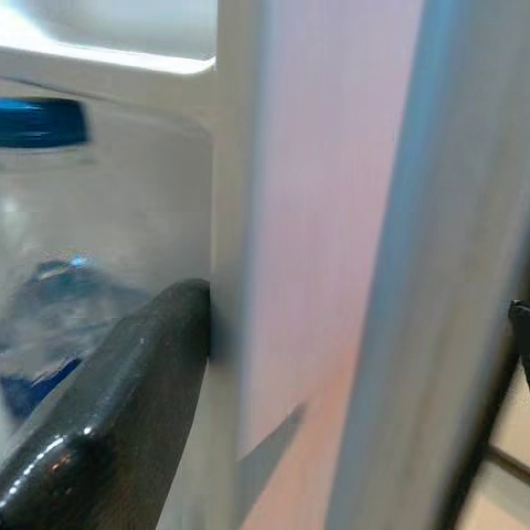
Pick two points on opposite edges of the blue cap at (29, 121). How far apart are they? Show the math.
True size: about 1.3 cm
Opposite edges: (29, 97), (29, 148)
Apparent size = 148 - 97 = 51 px
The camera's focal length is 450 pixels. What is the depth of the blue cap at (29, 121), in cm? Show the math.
Distance from the camera = focal length * true size / apparent size = 450 * 1.3 / 51 = 11.5 cm
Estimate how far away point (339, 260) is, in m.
0.114
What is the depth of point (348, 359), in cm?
14.1
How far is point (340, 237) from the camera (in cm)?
11.0
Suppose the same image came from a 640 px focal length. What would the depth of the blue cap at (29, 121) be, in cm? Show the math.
Distance from the camera = focal length * true size / apparent size = 640 * 1.3 / 51 = 16.3 cm
